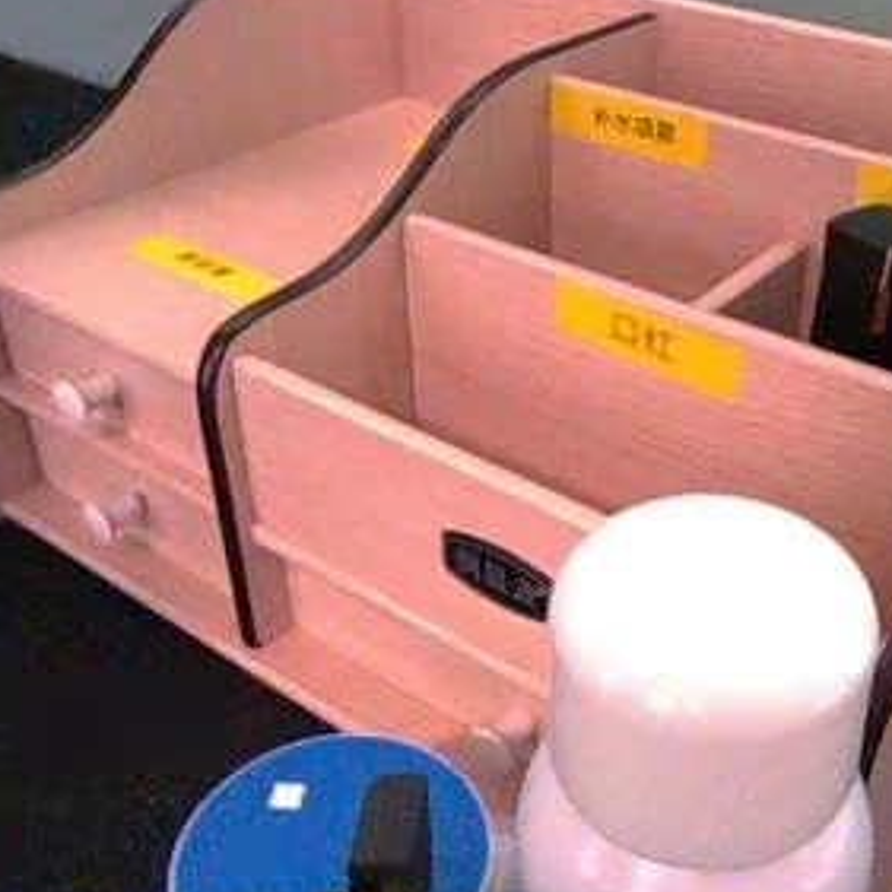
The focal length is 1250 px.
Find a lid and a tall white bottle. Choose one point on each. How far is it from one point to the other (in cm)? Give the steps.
Lid: pixel (712, 623), depth ≈ 12.5 cm
Tall white bottle: pixel (690, 801), depth ≈ 12.6 cm
Offset in the image plane ≈ 1.8 cm
Depth offset = 12.6 - 12.5 = 0.1 cm
Total distance = √(offset in the image plane² + depth offset²) = √(1.8² + 0.1²) = 1.8 cm
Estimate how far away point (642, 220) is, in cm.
34.0
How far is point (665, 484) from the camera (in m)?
0.29
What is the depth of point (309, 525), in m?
0.29
